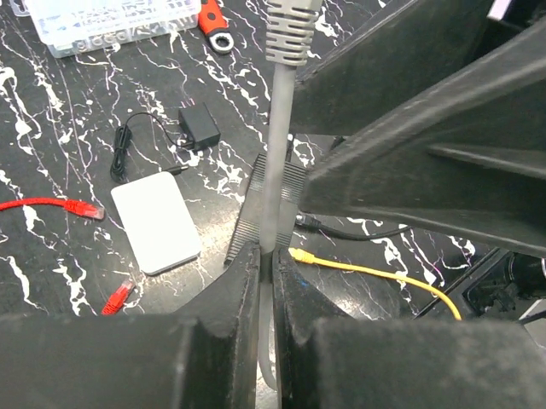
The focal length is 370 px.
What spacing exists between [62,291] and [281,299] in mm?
377

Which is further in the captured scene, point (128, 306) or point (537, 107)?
point (128, 306)

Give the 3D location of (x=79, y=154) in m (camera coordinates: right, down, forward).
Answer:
(-0.228, -0.059, 0.433)

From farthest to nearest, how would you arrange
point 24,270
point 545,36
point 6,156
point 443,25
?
point 6,156
point 24,270
point 443,25
point 545,36

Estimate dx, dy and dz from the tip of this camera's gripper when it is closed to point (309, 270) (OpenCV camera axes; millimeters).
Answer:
(47, 62, 302)

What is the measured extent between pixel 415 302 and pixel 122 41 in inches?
20.16

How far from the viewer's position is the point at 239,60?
0.521 m

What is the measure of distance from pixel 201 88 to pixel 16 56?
0.228 metres

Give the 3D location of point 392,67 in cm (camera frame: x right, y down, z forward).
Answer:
(4.5, -5.2, 14.0)

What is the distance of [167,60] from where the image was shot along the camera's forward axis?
19.53 inches

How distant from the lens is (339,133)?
0.505 ft

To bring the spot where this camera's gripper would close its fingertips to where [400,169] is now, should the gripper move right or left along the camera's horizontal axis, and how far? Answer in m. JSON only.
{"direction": "right", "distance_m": 0.036}

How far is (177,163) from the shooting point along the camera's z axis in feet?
1.495

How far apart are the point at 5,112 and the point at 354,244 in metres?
0.451

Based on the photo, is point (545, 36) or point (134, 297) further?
point (134, 297)

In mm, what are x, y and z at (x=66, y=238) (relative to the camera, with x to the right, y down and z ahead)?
(-227, 37, 402)

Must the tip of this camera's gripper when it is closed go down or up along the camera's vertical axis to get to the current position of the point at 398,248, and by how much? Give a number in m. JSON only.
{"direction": "down", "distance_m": 0.039}

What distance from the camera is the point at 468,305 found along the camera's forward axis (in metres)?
0.481

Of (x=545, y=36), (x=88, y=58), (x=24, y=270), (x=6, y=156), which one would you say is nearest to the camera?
(x=545, y=36)

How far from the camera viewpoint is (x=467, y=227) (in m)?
0.106

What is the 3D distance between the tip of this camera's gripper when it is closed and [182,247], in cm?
27.5

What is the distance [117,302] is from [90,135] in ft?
0.666

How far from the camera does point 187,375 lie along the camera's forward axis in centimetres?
3.5

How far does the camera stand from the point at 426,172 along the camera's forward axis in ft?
0.325

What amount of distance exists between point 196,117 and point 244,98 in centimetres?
8.4

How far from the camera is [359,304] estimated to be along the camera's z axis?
0.453 metres

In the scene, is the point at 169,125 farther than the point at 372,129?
Yes
